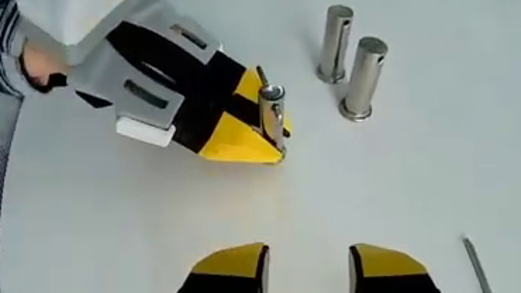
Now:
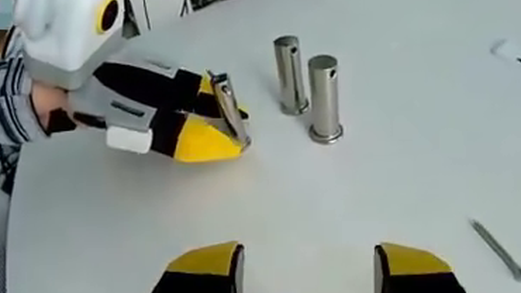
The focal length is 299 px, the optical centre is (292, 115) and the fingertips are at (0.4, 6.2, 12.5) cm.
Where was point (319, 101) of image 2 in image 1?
[359, 80]
